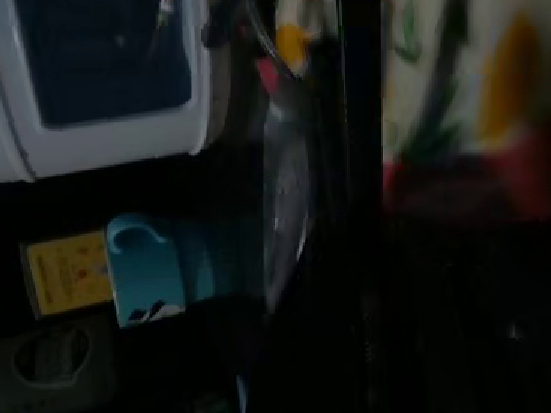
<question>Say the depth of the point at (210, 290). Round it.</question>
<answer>Somewhere near 51 cm.</answer>
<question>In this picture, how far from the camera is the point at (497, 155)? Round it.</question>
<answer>I'd say 10 cm.</answer>
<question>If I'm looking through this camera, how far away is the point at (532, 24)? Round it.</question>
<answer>Its depth is about 8 cm.</answer>
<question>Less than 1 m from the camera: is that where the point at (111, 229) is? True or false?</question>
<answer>True.</answer>
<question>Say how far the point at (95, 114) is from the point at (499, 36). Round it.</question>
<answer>27 cm</answer>
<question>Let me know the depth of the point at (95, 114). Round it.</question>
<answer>About 33 cm from the camera.</answer>
